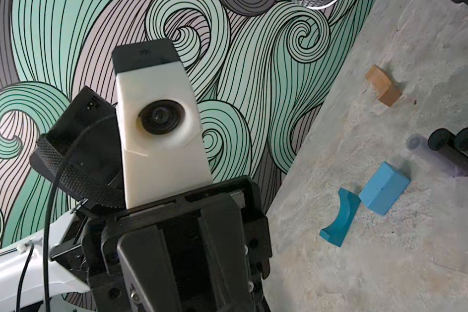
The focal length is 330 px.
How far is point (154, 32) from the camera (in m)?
0.639
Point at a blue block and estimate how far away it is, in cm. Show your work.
Location: (389, 183)
Endpoints: (369, 208), (397, 170)
Size in pixels = √((397 − 369)² + (208 − 170)²) = 47 px
Physical size ≈ 5.4 cm
Distance = focal length × physical size ÷ size in pixels = 330 × 5.4 ÷ 47 = 37.9 cm
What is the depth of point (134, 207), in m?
0.167
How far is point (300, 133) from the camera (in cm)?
73.2
